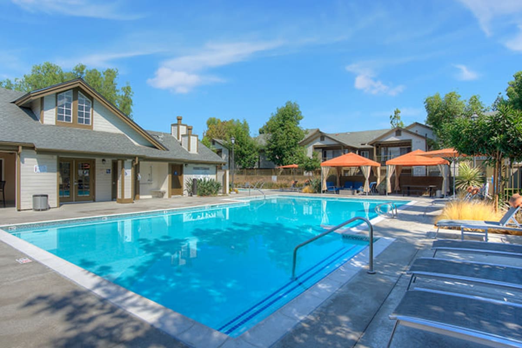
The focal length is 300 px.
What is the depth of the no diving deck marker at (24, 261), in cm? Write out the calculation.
Edge pixels: (15, 260), (31, 261)
Physical size across the view ≈ 31.4 cm
Size in pixels = √((31 − 15)² + (261 − 260)²) = 16 px
Distance from the camera = focal length × physical size / size in pixels = 300 × 31.4 / 16 = 588.8 cm
